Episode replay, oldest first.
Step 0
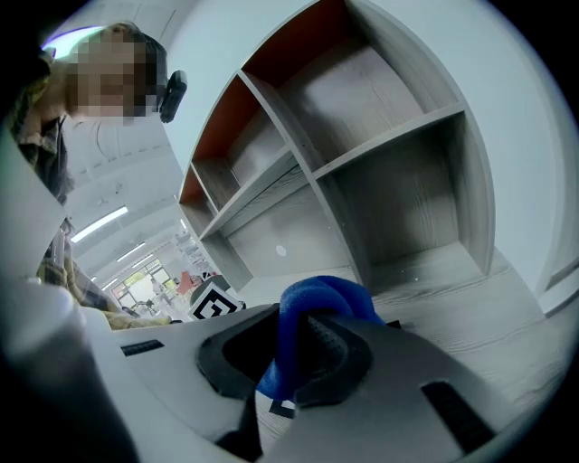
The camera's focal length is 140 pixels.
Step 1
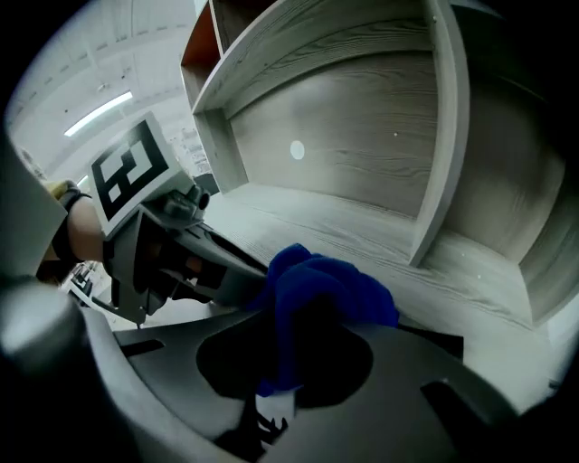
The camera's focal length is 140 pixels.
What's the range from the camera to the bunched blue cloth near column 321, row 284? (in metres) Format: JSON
{"estimate_m": 0.091}
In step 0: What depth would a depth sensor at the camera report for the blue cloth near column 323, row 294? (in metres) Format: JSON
{"estimate_m": 0.088}
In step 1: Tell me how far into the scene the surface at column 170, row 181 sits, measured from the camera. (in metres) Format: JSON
{"estimate_m": 0.060}
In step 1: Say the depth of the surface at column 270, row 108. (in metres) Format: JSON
{"estimate_m": 0.284}
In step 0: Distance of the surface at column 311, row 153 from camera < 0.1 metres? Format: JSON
{"estimate": false}
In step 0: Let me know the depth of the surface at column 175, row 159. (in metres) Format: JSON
{"estimate_m": 1.837}
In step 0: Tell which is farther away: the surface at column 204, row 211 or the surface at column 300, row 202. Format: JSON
{"estimate": "surface at column 204, row 211"}
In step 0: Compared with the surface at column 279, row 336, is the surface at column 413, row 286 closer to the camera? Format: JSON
{"estimate": false}
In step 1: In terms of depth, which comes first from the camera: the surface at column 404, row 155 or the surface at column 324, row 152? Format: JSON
{"estimate": "surface at column 404, row 155"}
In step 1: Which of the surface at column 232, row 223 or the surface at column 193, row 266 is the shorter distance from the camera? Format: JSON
{"estimate": "surface at column 193, row 266"}
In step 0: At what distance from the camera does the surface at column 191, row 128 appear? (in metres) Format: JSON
{"estimate_m": 0.466}
